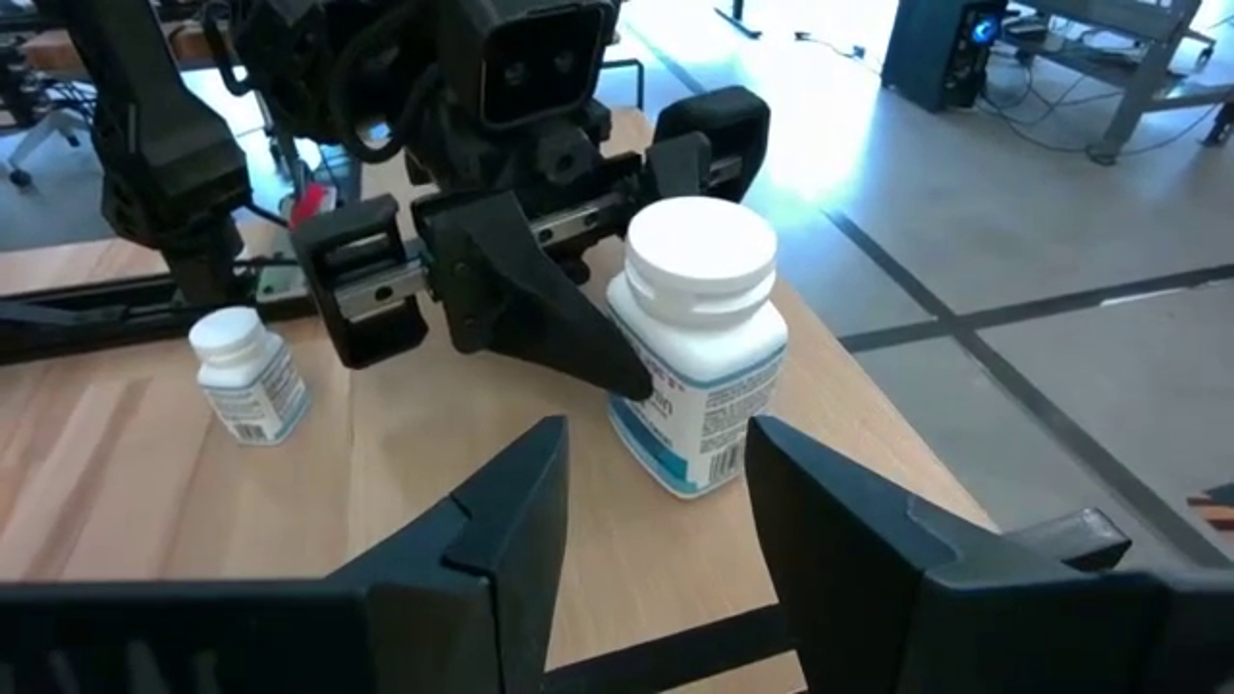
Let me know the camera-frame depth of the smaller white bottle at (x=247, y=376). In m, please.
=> 0.378
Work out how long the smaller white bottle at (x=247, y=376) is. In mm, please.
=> 91
